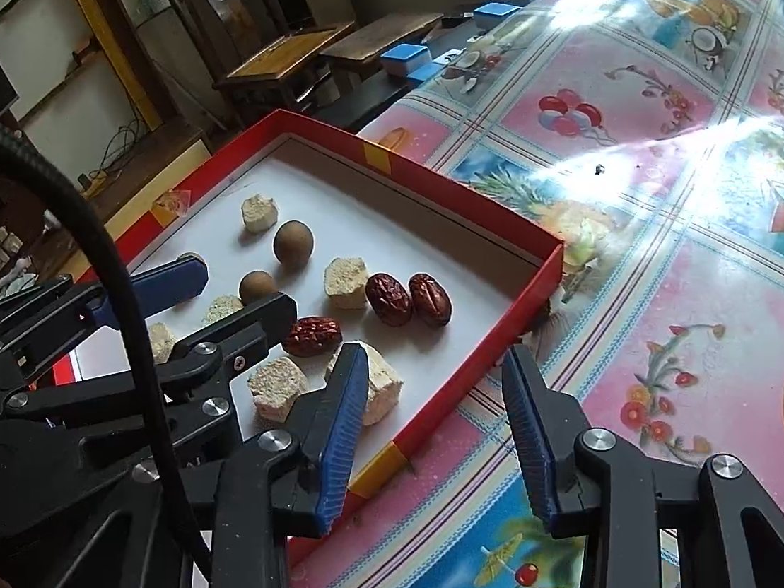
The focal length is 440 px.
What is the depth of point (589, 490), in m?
0.07
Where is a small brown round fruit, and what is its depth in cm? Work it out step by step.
Pixel: (293, 244)
Edge pixels: (283, 264), (303, 223)
Apparent span = sqrt((303 - 283)^2 + (264 - 223)^2) = 46 px
Physical span ≈ 2.6 cm
Distance from the camera = focal length * physical span / apparent span = 440 * 2.6 / 46 = 24.9 cm
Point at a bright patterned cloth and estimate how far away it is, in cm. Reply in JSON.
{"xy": [772, 280], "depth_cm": 17.7}
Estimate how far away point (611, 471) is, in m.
0.07
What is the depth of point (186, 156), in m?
1.47
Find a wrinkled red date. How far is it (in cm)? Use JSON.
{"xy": [312, 337], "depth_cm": 19.9}
